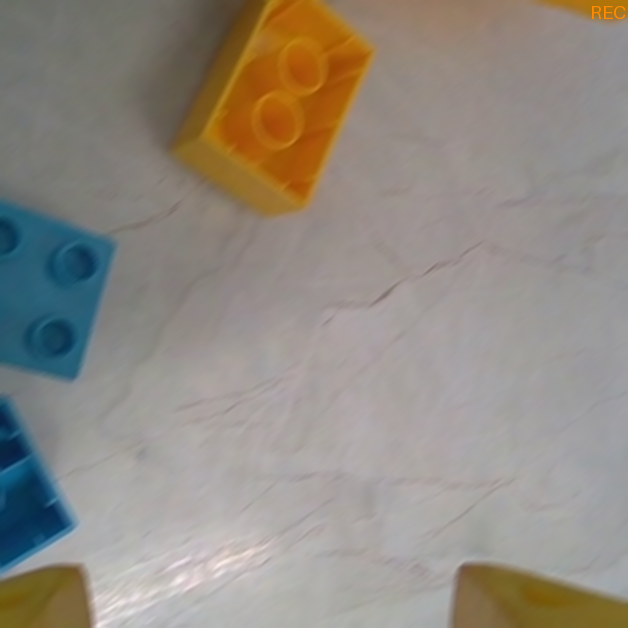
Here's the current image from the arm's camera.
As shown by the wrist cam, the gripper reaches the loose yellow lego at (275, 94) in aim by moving up.
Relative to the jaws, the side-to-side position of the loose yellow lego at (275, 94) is 0.2 centimeters right.
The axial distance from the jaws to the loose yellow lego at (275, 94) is 10.2 centimeters.
